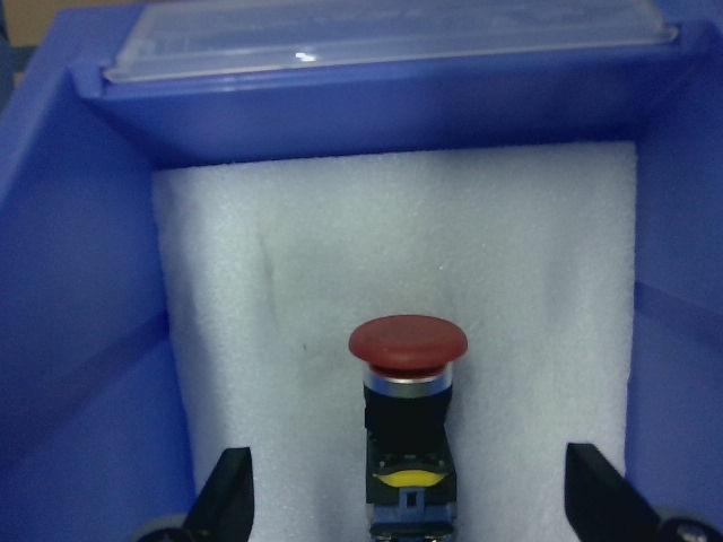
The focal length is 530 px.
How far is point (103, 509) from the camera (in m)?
0.163
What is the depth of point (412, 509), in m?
0.177
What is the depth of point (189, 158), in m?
0.193
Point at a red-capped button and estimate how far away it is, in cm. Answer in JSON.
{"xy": [404, 344], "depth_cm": 17.0}
